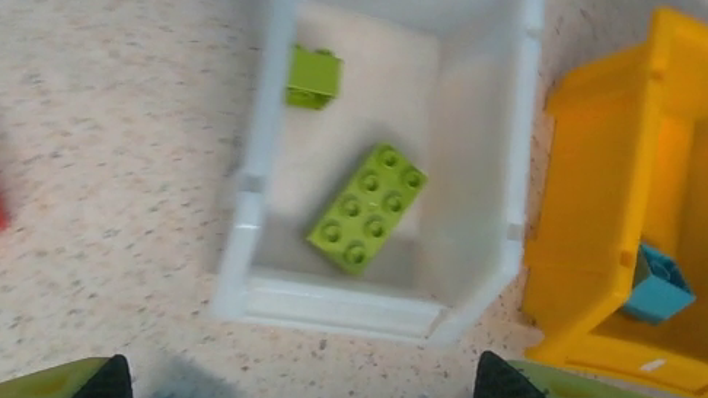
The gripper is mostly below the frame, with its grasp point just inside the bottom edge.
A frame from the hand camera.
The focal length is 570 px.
| the light blue lego @ <662, 293> lateral side vs the fingertips | right |
| the lime green lego @ <357, 223> lateral side vs the fingertips | right |
| sensor-to-lime green lego @ <357, 223> distance (centimetres) | 28.0 |
| end effector to the light blue lego @ <662, 293> axial (centimetres) | 18.3 |
